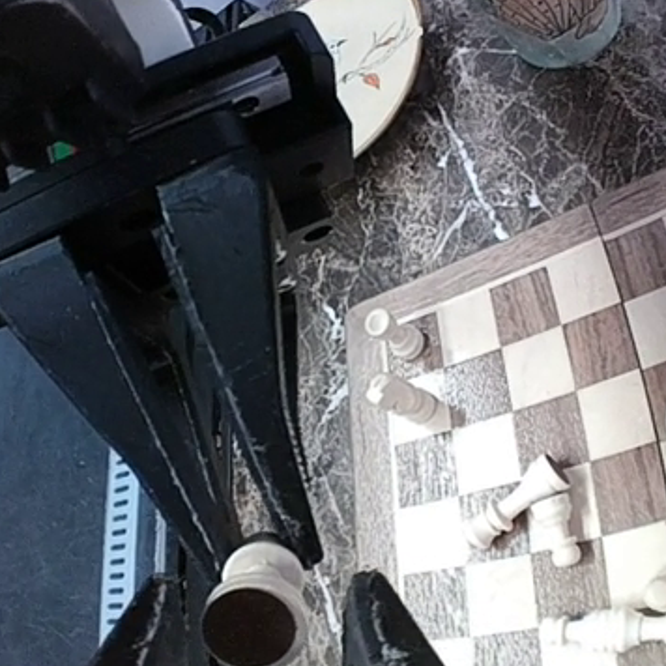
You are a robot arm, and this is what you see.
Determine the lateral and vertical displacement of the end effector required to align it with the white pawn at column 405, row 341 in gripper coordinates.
0.067 metres to the right; 0.068 metres down

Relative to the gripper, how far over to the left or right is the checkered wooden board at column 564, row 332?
0.128 metres to the right

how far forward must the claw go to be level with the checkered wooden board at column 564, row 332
0.157 metres

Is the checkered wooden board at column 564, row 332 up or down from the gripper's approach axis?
down

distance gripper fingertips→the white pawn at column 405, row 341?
0.216 metres

